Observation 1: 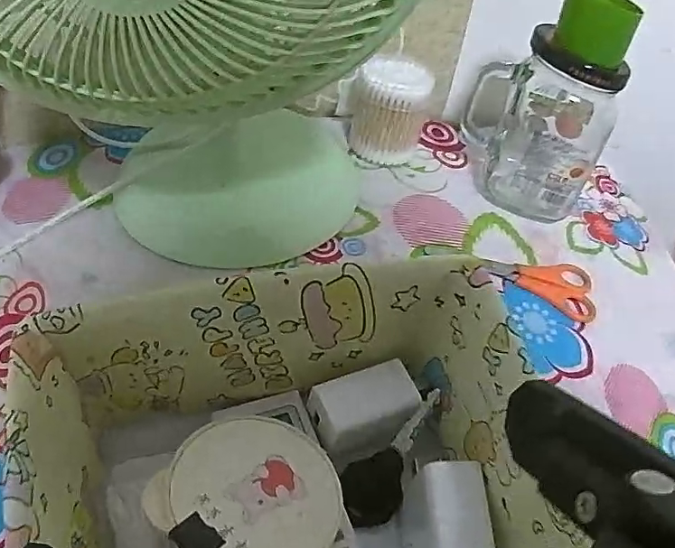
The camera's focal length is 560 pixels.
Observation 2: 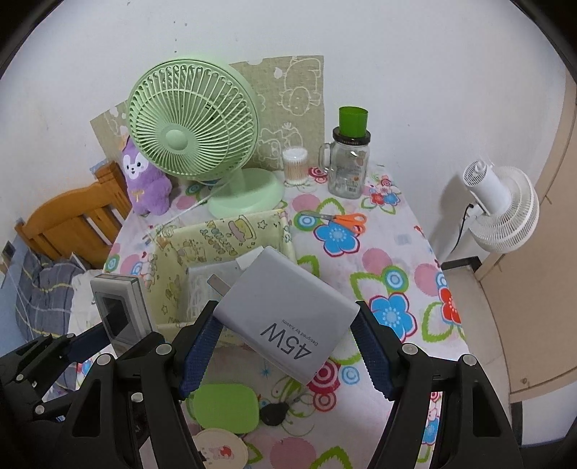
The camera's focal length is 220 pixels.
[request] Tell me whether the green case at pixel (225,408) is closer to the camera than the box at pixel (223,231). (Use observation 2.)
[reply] Yes.
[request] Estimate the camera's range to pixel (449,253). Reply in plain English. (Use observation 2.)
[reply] Pixel (449,253) sits 24.6 inches from the camera.
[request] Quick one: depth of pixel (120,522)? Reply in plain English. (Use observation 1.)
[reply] Pixel (120,522) has a depth from the camera of 8.4 inches.
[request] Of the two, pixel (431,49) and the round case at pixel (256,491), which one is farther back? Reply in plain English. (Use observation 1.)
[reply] Of pixel (431,49) and the round case at pixel (256,491), the one sitting further away is pixel (431,49).
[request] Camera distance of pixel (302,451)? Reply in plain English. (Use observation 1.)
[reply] The range from the camera to pixel (302,451) is 9.0 inches.
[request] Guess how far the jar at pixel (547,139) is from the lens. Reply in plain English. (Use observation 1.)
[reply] The jar at pixel (547,139) sits 14.4 inches from the camera.
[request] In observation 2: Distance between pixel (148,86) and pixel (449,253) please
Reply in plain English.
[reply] The Euclidean distance from pixel (148,86) to pixel (449,253) measures 35.1 inches.
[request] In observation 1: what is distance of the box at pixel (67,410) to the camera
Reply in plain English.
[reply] Seen from the camera, the box at pixel (67,410) lies at a depth of 8.1 inches.
